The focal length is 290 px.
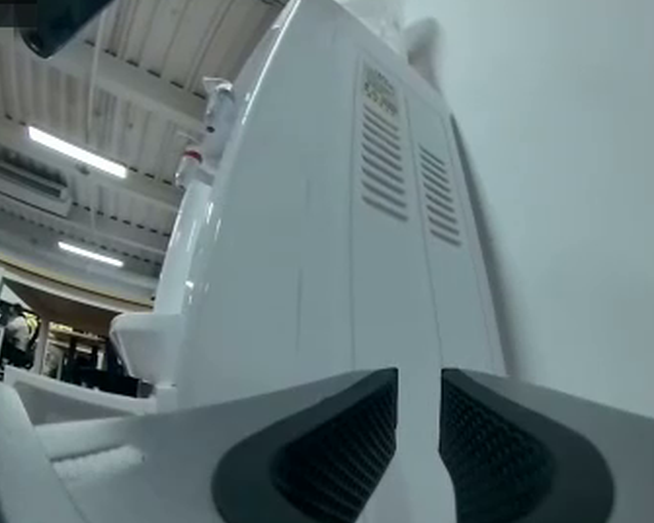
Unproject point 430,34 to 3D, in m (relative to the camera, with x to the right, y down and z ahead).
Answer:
(0.192, -0.488, 0.500)

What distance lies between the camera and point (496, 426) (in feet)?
0.223

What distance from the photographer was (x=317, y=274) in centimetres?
16.1

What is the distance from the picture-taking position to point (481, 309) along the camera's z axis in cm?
24.5

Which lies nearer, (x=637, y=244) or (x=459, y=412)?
(x=459, y=412)

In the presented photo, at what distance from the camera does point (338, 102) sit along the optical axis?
0.225 meters

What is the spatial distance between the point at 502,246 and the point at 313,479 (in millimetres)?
279

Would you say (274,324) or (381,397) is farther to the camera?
(274,324)

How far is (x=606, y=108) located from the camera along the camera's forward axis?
7.35 inches

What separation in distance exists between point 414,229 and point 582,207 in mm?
164

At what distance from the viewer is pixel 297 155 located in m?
0.182

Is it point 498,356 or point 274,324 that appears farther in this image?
point 498,356

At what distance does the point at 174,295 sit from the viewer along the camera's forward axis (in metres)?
0.325

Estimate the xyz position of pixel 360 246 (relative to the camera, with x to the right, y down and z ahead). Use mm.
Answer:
(20, -9, 187)

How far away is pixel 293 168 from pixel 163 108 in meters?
3.080

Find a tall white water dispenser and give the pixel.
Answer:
(350, 227)

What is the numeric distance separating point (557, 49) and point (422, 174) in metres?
0.270

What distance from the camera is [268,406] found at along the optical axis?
8.7 cm
